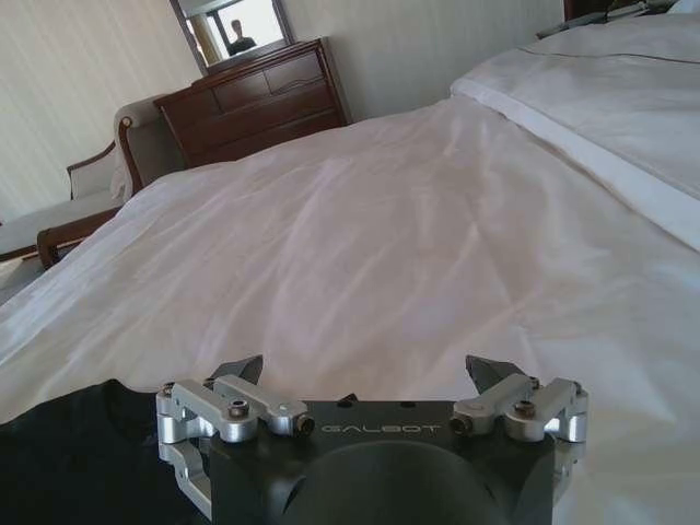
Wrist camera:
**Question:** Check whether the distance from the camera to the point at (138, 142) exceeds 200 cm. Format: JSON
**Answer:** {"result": true}

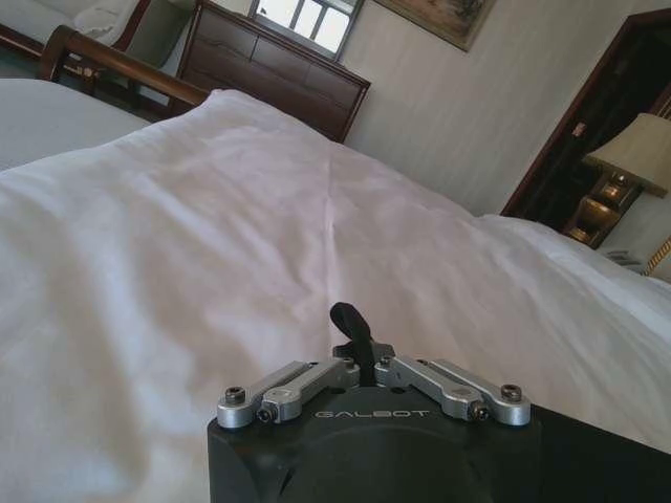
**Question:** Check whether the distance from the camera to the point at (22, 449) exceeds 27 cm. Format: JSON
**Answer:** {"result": false}

